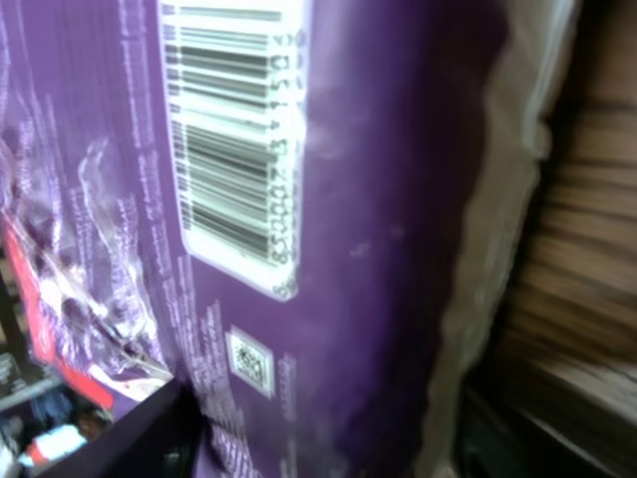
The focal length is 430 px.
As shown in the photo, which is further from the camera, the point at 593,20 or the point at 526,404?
the point at 526,404

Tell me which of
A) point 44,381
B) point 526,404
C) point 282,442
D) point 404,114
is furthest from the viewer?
point 44,381

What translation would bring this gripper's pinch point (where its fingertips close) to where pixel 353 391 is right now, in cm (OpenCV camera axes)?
(0.4, -1.3, -3.5)

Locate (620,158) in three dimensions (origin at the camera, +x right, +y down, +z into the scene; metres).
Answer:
(0.047, -0.013, 0.066)

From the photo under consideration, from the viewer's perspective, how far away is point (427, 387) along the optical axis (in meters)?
0.066

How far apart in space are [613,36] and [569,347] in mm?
53

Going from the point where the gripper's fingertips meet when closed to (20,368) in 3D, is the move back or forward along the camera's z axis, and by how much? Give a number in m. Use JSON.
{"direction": "forward", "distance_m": 0.242}

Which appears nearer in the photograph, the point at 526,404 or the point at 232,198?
the point at 232,198

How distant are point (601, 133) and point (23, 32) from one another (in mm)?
103

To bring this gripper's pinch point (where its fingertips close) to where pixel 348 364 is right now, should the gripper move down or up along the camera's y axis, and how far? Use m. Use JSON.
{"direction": "up", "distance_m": 0.018}

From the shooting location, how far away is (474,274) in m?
0.062

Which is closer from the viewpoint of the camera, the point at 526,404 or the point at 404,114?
the point at 404,114

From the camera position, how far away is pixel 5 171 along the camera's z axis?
10.5 cm

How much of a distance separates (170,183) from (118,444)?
1.53 inches

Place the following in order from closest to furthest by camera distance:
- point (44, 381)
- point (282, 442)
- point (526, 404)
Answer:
point (282, 442) → point (526, 404) → point (44, 381)

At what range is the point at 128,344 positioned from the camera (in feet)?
0.313

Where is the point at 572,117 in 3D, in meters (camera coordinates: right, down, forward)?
(0.041, -0.020, 0.069)

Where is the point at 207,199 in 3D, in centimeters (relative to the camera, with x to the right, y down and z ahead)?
(-1.6, -0.6, 6.1)

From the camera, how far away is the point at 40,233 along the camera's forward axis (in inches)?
4.08

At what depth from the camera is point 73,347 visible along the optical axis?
111 mm

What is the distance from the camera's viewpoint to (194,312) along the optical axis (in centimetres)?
7.2

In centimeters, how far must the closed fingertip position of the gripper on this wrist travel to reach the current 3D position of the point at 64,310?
6.8

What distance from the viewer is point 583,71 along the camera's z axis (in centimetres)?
6.6

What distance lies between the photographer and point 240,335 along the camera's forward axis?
0.215 feet

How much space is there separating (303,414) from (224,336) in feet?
0.056

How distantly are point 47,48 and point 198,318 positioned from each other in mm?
55
